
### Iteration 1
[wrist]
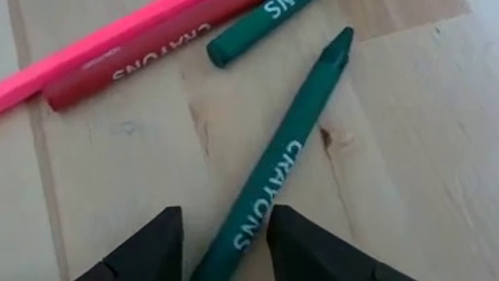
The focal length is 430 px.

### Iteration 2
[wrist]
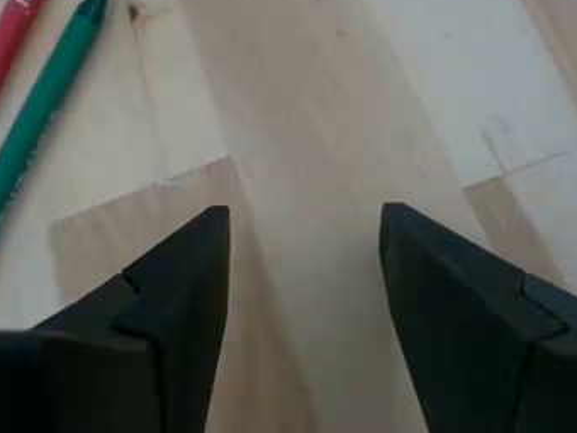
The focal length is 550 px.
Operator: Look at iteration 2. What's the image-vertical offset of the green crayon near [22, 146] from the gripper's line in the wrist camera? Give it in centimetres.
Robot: Move 0.7 cm up.

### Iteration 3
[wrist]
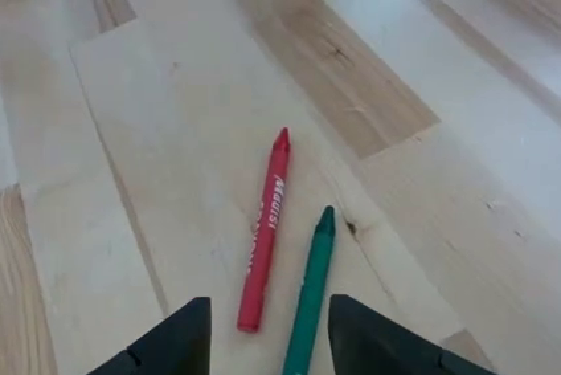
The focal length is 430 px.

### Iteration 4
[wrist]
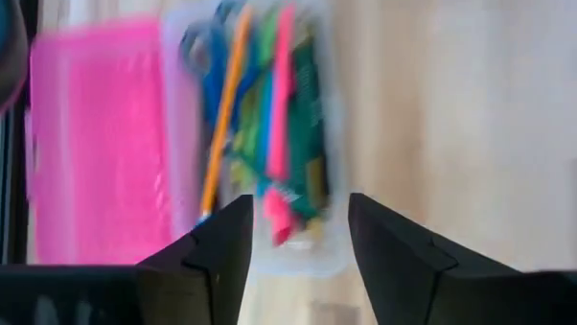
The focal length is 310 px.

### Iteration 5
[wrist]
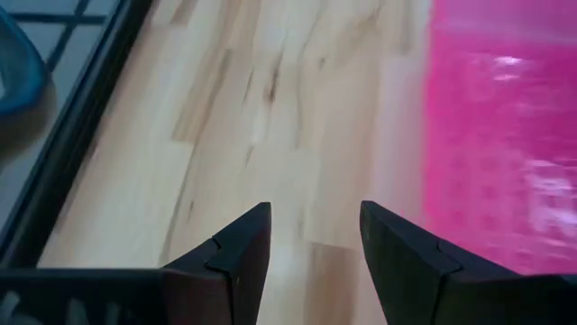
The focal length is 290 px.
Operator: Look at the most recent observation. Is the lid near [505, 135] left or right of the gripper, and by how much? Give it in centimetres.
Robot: 12.9 cm to the right or so.

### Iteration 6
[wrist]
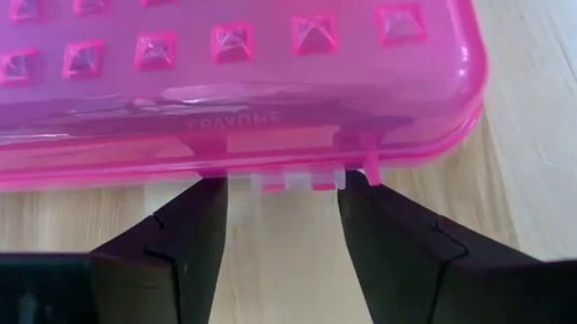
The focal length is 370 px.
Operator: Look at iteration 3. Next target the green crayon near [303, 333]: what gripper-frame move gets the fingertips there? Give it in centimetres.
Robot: 1.3 cm to the right, 2.1 cm down and 2.6 cm forward to get there.
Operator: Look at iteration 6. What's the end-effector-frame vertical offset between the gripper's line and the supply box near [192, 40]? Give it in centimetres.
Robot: The supply box near [192, 40] is 4.4 cm up.
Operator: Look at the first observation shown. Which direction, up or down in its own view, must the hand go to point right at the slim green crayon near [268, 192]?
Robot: Shift up.
